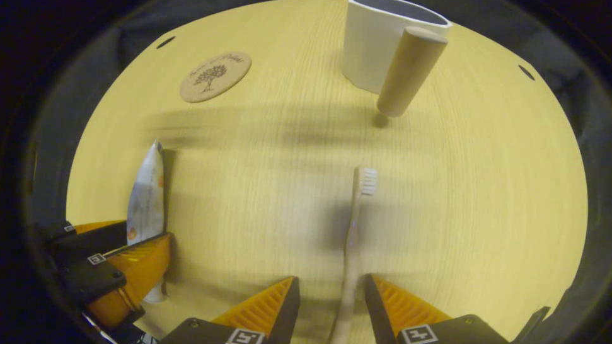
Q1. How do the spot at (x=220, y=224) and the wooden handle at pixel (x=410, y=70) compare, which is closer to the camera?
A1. The wooden handle at pixel (x=410, y=70) is nearer.

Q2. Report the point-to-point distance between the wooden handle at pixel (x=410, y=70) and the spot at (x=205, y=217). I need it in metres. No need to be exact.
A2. My estimate is 0.18 meters.

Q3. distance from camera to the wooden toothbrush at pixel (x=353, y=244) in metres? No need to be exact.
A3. Depth: 0.13 meters.

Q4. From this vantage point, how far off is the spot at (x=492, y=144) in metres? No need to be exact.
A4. It's roughly 0.13 meters from the lens.

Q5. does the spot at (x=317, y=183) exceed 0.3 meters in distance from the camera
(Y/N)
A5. N

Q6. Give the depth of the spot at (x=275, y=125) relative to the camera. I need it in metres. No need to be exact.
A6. Its depth is about 0.16 meters.

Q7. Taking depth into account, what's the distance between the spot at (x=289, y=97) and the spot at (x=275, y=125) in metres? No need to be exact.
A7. I'd say 0.03 meters.

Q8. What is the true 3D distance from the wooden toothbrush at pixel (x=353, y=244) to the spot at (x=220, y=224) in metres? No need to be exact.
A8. Best guess: 0.10 meters.

